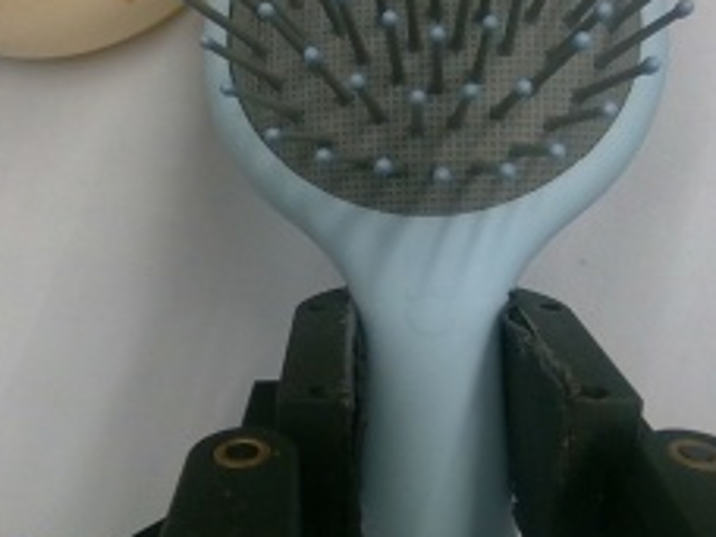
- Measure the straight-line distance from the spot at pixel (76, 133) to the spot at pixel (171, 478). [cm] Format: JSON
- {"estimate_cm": 8.7}
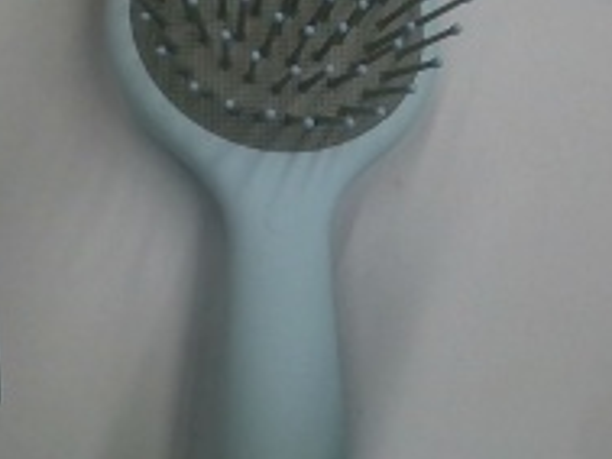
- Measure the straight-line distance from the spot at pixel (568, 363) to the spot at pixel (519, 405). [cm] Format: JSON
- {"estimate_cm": 1.5}
